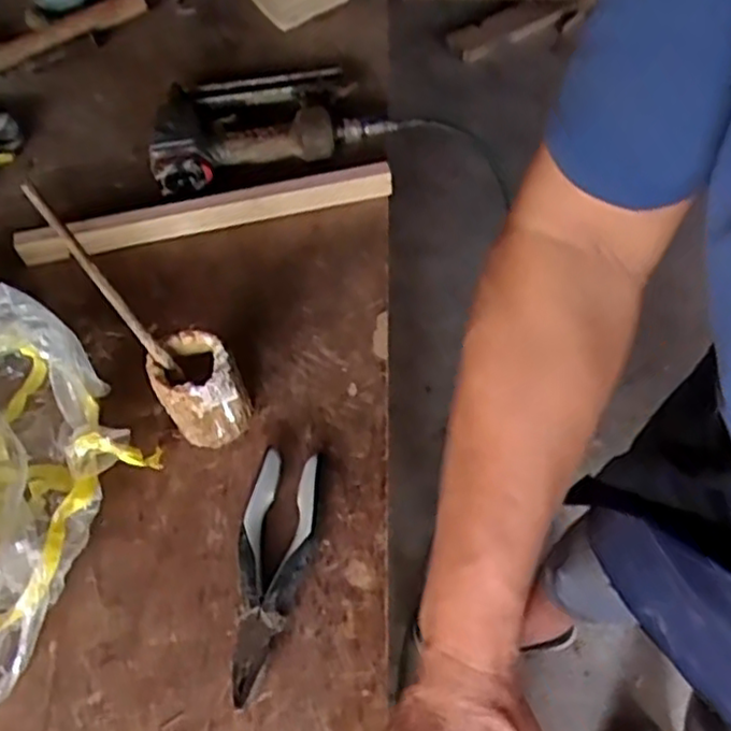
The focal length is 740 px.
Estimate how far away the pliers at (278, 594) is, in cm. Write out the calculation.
Edge pixels: (265, 454), (251, 691)
Real size across the view ≈ 18.1 cm
Size in the image = √((265 - 251)² + (691 - 454)²) = 237 px
Depth = focal length × real size / size in the image = 740 × 18.1 / 237 = 56.5 cm
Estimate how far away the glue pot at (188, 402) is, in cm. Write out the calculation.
Edge pixels: (169, 335), (233, 441)
Real size across the view ≈ 10.4 cm
Size in the image = √((233 - 169)² + (441 - 335)²) = 124 px
Depth = focal length × real size / size in the image = 740 × 10.4 / 124 = 62.1 cm
